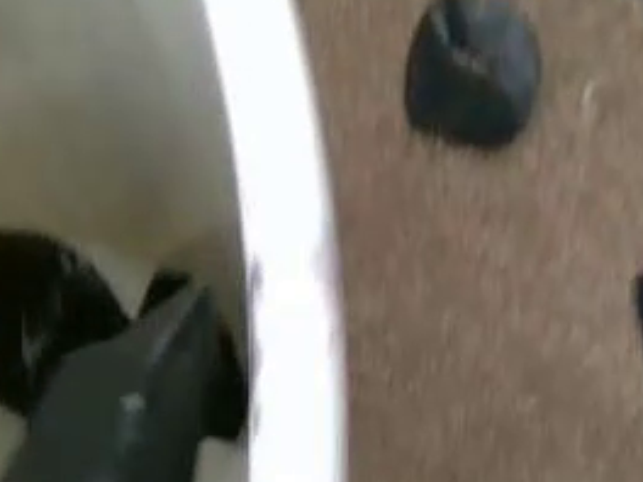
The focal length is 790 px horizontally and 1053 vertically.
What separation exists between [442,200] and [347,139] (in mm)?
50

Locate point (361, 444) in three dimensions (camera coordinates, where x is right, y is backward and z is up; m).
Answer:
(0.018, -0.349, -0.068)

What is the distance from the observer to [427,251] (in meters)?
0.368

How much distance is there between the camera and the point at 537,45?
385mm

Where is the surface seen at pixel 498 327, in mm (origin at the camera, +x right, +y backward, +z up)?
(81, -359, -30)

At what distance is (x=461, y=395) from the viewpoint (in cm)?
35.2

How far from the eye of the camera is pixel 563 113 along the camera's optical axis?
38.1 centimetres

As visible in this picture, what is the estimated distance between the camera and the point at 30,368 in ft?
1.115

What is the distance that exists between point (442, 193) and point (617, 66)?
9.9cm

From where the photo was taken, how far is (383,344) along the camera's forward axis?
1.177 feet

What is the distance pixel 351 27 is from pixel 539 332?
14.4 centimetres

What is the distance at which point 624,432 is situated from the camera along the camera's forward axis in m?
0.345

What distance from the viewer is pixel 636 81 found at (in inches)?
15.06

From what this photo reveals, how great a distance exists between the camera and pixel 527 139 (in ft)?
1.242

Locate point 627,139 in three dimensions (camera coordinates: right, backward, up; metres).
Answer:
(0.146, -0.376, 0.036)
